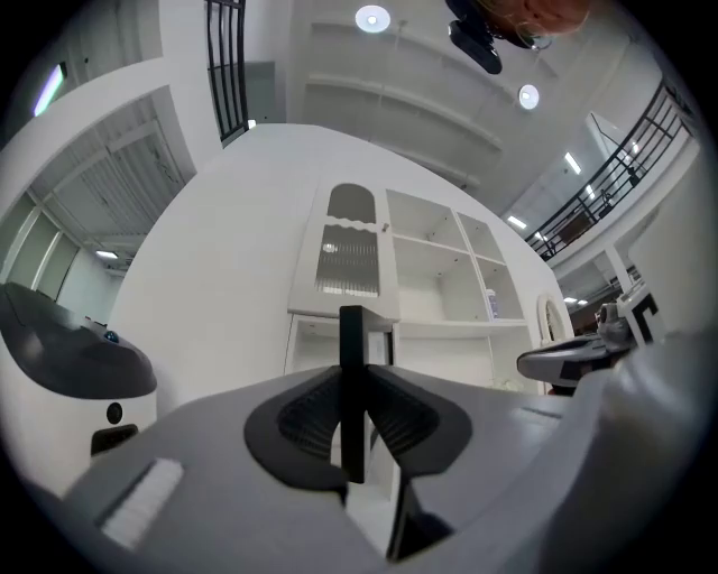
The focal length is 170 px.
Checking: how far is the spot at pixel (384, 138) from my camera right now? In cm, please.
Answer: 359 cm
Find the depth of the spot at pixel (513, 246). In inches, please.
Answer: 54 in
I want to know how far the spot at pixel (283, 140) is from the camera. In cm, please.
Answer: 131 cm
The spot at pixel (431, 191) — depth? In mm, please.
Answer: 1353 mm
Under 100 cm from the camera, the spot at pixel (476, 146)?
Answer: Nope
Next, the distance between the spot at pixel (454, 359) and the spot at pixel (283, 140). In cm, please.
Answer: 225 cm
